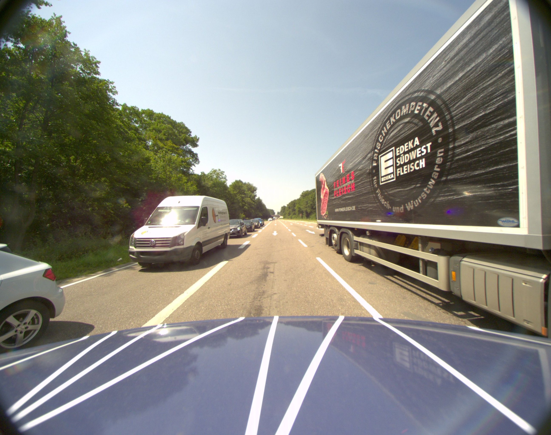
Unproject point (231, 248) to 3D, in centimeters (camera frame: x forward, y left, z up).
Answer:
(1097, 255, -165)

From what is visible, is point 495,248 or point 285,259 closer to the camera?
point 495,248

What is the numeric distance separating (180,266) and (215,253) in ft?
11.6

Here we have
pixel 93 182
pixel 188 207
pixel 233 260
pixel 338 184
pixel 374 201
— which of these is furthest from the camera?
pixel 93 182

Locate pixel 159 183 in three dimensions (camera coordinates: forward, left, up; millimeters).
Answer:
(28171, 17097, 5291)

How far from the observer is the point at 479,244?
84.9 inches

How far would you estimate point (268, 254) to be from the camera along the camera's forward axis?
879 cm

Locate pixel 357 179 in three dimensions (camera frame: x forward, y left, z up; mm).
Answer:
(5074, -2109, 1050)

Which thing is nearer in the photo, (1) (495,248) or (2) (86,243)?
(1) (495,248)

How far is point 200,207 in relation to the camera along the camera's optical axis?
747 centimetres

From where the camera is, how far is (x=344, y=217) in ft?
20.2

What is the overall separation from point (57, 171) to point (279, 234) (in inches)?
641

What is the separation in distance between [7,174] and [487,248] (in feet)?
70.0

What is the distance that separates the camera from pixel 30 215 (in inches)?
417

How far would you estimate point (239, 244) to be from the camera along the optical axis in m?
12.7

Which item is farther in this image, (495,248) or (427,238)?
(427,238)

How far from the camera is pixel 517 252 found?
71.7 inches

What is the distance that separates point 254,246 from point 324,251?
14.6 ft

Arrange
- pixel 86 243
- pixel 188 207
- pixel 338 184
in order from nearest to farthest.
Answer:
pixel 338 184 → pixel 188 207 → pixel 86 243

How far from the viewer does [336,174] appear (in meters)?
6.86

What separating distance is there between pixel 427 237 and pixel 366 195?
183cm

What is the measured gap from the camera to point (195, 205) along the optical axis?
7.47 m

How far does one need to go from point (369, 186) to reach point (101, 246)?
37.2ft
